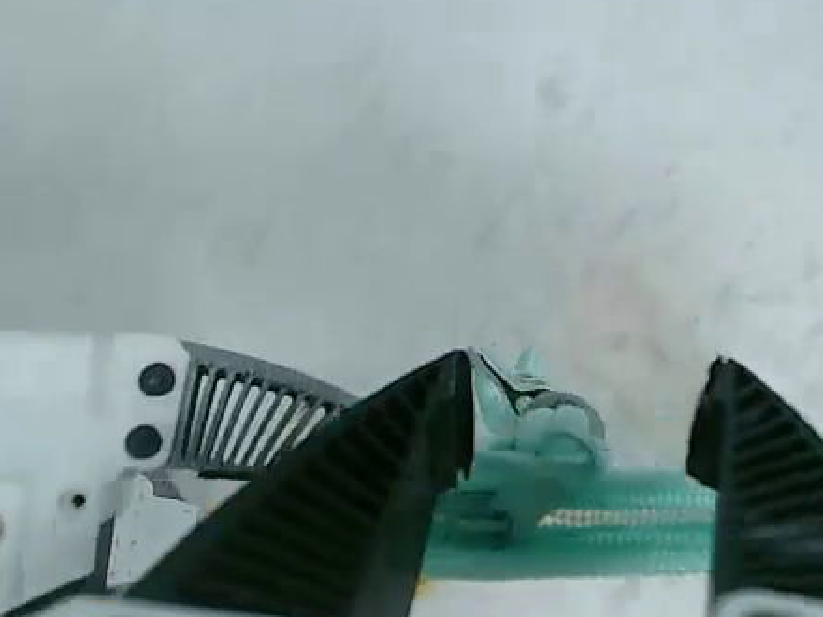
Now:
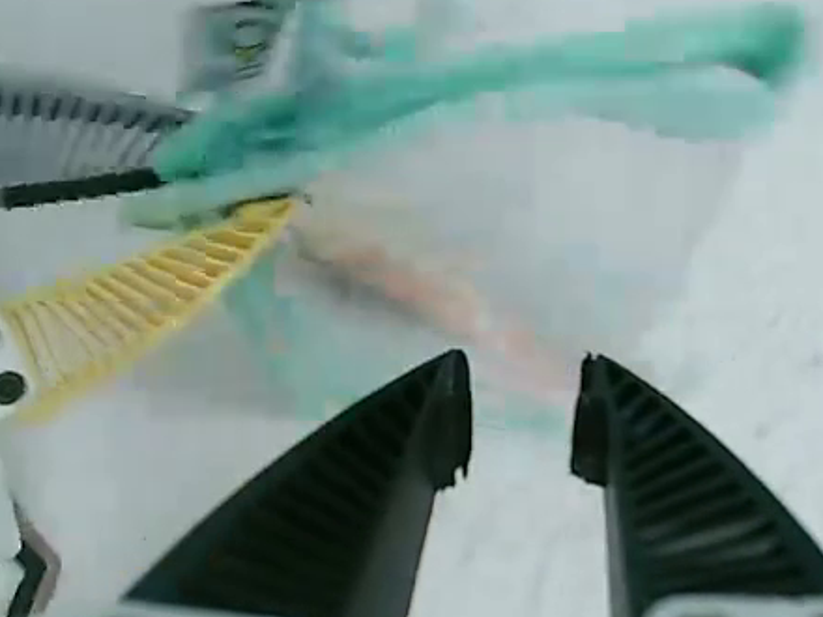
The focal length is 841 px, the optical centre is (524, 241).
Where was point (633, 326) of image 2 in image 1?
hidden
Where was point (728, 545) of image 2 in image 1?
on the gripper
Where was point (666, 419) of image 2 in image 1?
on the gripper
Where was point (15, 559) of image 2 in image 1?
out of view
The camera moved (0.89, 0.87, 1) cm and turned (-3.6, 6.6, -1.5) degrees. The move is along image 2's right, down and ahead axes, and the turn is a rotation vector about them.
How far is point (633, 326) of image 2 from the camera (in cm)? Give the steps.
In image 1: hidden, so can't triangulate
Estimated depth ≈ 35.3 cm
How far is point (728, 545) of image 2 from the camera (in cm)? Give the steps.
In image 1: it moves with the camera, so can't triangulate
Estimated depth ≈ 9.0 cm
